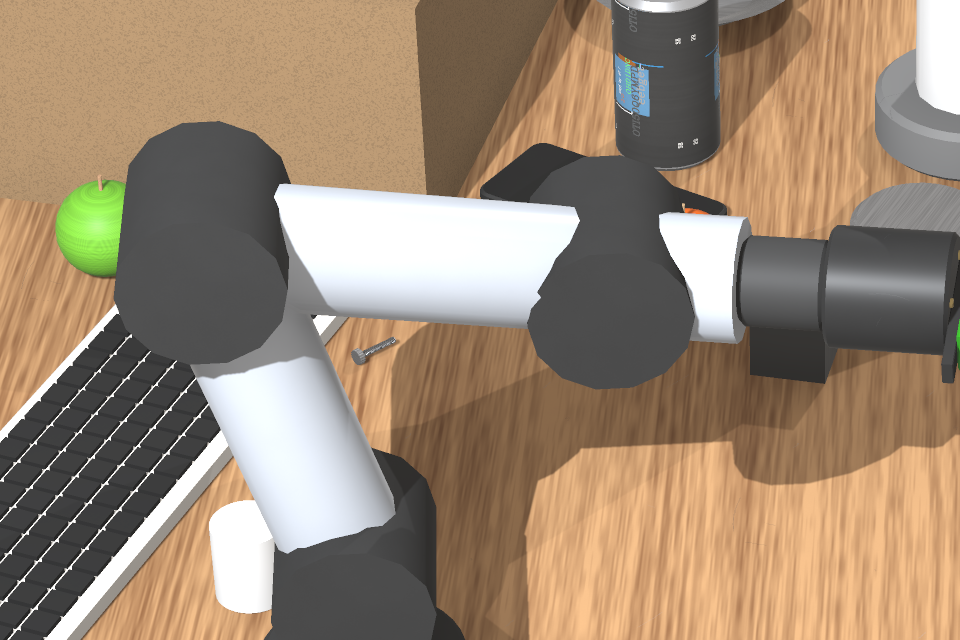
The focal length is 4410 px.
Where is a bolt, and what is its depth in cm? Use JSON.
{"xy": [361, 354], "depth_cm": 259.3}
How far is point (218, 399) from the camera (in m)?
2.20
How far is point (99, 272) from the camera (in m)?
2.67
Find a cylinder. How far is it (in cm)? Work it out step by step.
Position in the image: (242, 558)
Edges: (238, 501), (249, 613)
Size in the image = sqrt((249 - 238)^2 + (613 - 501)^2) = 113 px
Actual size ≈ 6.2 cm
Depth = focal length * actual size / size in the image = 4410 * 6.2 / 113 = 242.0 cm
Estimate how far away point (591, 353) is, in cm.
224.0
